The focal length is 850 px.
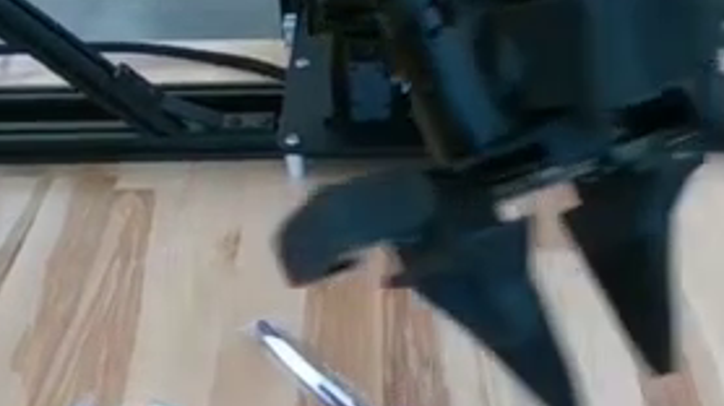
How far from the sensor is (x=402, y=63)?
29.3cm

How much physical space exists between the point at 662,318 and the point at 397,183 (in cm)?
11.8

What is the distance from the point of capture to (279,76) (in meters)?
0.665

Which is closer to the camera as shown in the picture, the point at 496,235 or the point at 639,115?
the point at 496,235

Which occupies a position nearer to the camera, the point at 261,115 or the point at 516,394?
the point at 516,394

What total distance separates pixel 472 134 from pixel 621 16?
0.062 meters

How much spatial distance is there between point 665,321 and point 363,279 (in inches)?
8.80

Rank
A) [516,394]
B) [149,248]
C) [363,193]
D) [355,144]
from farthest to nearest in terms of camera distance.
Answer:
[355,144] → [149,248] → [516,394] → [363,193]

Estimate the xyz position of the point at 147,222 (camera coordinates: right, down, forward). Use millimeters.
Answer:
(-134, 13, 542)

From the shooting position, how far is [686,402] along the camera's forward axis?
0.408 m

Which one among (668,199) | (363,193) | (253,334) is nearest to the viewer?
(363,193)

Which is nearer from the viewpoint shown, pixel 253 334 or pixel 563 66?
pixel 563 66

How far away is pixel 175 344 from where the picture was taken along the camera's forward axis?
0.454 meters

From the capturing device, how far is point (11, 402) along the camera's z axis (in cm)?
42.5

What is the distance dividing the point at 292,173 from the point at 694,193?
265mm

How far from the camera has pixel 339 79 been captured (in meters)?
0.589

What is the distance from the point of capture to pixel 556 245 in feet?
1.674

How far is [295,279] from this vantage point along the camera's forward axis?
266mm

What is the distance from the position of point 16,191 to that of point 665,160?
1.424 ft

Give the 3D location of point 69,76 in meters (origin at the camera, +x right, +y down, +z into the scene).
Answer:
(-0.186, -0.079, 0.562)

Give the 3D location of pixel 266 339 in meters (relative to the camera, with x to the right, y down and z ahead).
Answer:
(-0.051, 0.074, 0.455)

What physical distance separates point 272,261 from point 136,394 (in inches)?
4.63

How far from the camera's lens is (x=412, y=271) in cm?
26.4
